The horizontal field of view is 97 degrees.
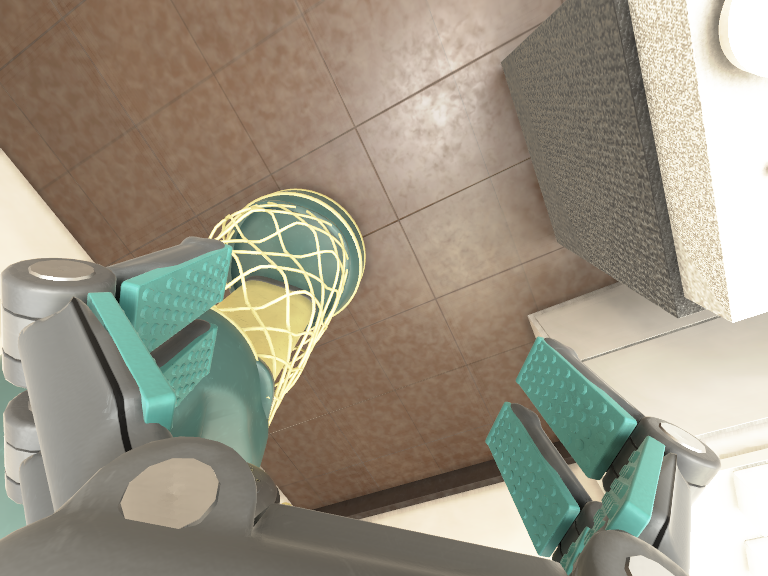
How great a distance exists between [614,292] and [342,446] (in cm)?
159.6

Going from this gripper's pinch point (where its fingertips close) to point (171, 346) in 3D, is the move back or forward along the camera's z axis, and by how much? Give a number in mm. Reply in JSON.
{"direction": "back", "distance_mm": 26}

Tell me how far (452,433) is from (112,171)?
2.06 metres

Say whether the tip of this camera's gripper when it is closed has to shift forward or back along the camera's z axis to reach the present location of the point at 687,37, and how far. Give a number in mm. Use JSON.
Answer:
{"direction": "forward", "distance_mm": 352}

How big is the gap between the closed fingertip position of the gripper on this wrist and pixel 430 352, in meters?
1.59

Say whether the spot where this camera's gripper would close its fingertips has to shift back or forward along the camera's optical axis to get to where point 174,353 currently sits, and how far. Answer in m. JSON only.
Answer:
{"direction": "back", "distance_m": 0.028}

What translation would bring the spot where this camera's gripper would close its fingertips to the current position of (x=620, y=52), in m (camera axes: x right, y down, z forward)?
(0.416, -0.435, 0.462)

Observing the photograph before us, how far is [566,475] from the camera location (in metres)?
0.10

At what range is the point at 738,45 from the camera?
46.5cm

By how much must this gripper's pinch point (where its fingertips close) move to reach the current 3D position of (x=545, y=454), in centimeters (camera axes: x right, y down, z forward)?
(5.6, 2.9, -1.8)

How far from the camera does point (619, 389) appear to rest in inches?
39.44

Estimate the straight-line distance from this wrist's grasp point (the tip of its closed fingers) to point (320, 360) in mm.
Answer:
1679

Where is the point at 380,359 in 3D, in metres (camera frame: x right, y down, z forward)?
(-0.018, 0.362, 1.709)

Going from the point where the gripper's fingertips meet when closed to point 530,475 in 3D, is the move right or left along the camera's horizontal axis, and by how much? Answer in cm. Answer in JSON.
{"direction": "right", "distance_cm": 5.1}

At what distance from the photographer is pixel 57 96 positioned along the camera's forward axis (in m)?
1.34

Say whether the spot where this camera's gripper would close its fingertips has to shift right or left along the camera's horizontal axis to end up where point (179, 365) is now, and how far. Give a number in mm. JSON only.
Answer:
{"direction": "left", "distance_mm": 56}

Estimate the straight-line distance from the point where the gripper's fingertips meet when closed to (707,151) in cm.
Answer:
68.8

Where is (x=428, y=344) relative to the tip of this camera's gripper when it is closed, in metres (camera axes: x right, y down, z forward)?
(0.223, 0.253, 1.530)

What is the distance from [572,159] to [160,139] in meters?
1.52

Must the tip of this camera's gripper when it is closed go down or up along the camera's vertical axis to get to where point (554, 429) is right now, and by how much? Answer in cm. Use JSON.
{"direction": "down", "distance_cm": 1.9}
